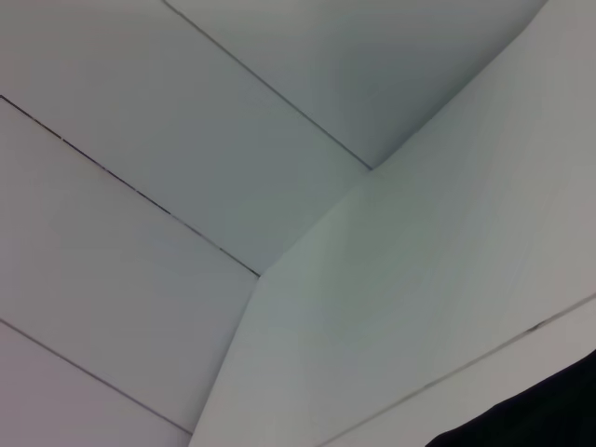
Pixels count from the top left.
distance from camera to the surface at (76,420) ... 91 cm.
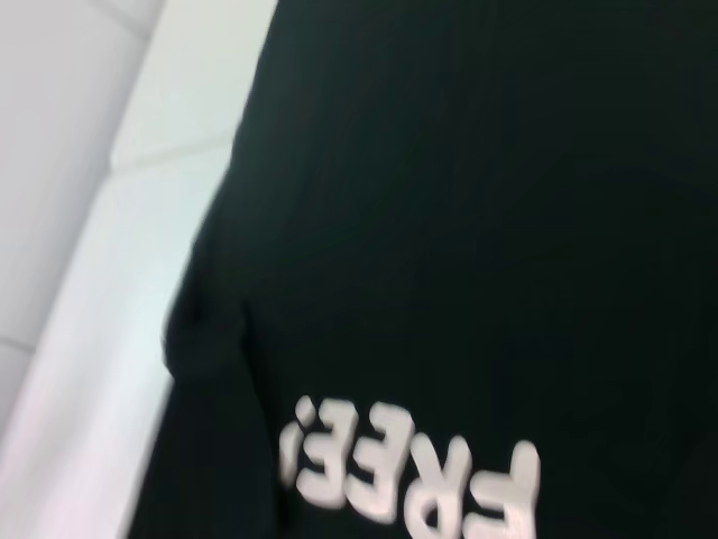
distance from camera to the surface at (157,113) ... 74 cm.
